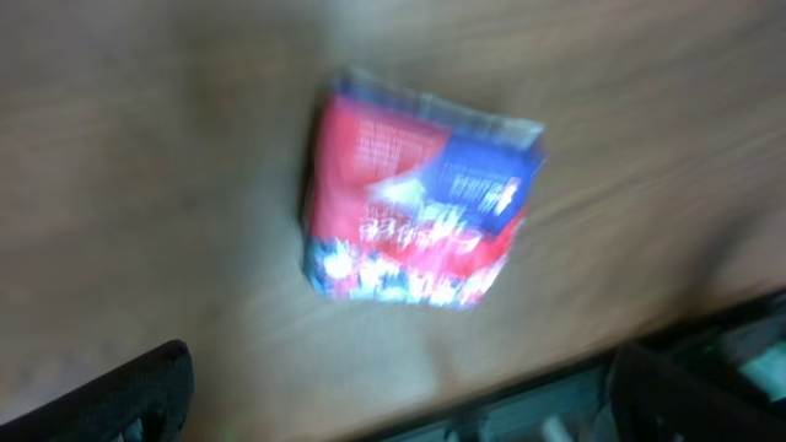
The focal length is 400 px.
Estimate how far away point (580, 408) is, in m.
0.451
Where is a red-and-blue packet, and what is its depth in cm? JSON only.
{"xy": [430, 163], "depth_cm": 22.1}
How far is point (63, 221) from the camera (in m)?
0.251
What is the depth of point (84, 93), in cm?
22.1
